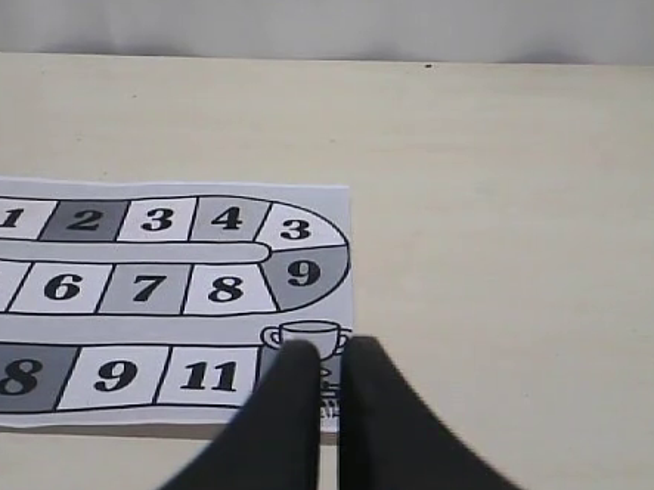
In the comparison between the spot at pixel x=470, y=83 and the spot at pixel x=109, y=161, the closer to the camera is the spot at pixel x=109, y=161.
Looking through the camera, the spot at pixel x=352, y=487 is about 4 in away.
Of the two, the spot at pixel x=332, y=456 and the spot at pixel x=324, y=6, the one nearest the camera is the spot at pixel x=332, y=456.
The spot at pixel x=127, y=118 sits 23 in from the camera.
The distance between the lens and the spot at pixel x=639, y=98 is 26 in.
